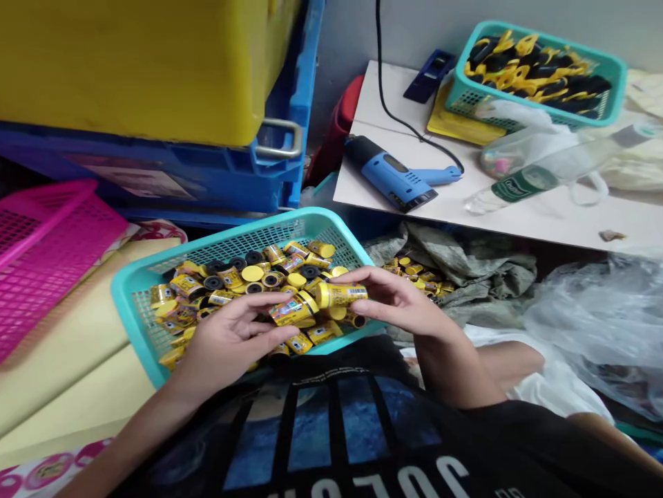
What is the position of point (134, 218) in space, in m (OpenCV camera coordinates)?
(-0.357, -0.074, 0.351)

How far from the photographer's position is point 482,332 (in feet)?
2.055

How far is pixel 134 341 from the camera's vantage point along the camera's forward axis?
254 mm

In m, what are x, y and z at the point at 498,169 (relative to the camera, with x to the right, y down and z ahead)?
(0.370, -0.235, 0.547)

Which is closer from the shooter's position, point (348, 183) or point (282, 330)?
point (282, 330)

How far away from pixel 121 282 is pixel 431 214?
0.577 metres

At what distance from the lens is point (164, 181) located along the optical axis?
0.907 ft

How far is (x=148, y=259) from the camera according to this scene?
0.933ft

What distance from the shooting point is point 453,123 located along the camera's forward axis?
56.7cm

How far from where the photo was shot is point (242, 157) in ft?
0.682

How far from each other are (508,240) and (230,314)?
106.2 centimetres

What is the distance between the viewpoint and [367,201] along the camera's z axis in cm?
46.6

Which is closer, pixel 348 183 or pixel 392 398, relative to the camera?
pixel 392 398

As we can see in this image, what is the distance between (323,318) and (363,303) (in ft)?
0.516

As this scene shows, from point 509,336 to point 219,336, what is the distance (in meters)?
0.744

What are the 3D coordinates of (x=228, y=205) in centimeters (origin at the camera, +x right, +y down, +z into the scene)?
(-19.0, -10.6, 38.1)

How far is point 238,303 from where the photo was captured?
7.23 inches

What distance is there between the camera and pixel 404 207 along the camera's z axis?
0.439 metres

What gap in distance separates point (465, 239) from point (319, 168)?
1.983 feet

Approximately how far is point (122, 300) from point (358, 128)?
65.7 cm
